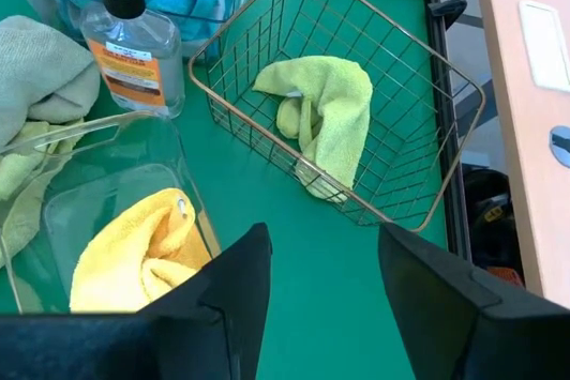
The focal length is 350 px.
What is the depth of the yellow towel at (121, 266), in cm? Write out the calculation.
True size ≈ 14.1 cm
Edges: (69, 301), (194, 219)
Apparent size = √((194 − 69)² + (301 − 219)²) = 149 px
Depth = focal length × true size ÷ apparent size = 350 × 14.1 ÷ 149 = 33.1 cm
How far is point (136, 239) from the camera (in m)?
0.340
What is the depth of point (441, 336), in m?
0.069
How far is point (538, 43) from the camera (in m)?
0.636
